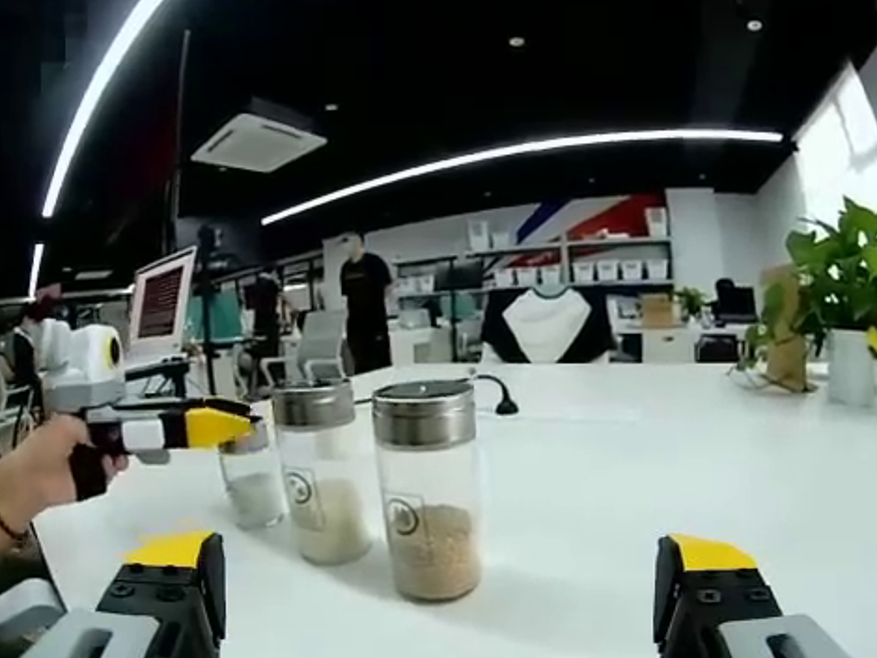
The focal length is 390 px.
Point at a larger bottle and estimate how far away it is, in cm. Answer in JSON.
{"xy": [430, 494], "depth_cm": 19.2}
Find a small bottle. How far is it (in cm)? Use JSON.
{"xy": [249, 466], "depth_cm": 27.7}
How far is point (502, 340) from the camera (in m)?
1.429
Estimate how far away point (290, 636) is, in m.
0.163
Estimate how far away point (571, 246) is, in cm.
488.7
